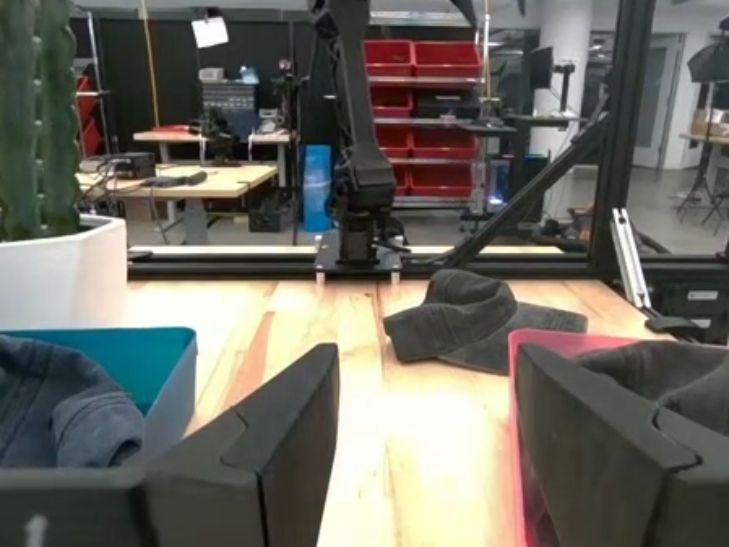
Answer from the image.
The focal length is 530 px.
Work out how far the surface at (444, 189) is from the camera's viewpoint. Use a full sentence.
The surface at (444, 189) is at a depth of 379 centimeters.
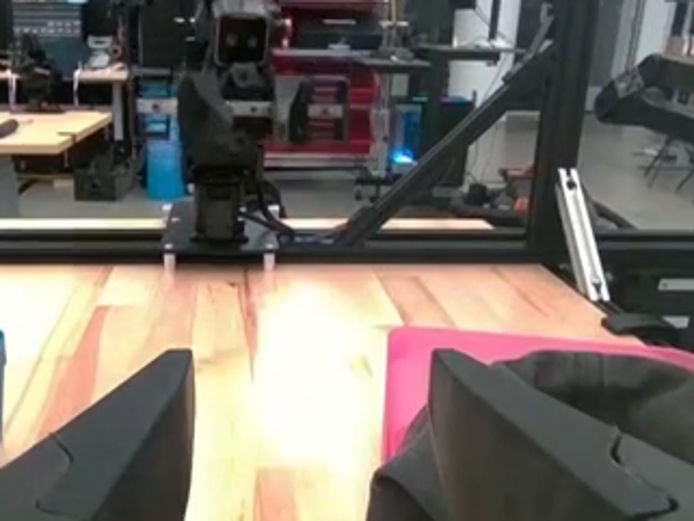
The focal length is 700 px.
Work out how far the surface at (574, 98) is from the camera's viewpoint. Use a full sentence.
The surface at (574, 98) is at a depth of 79 centimeters.
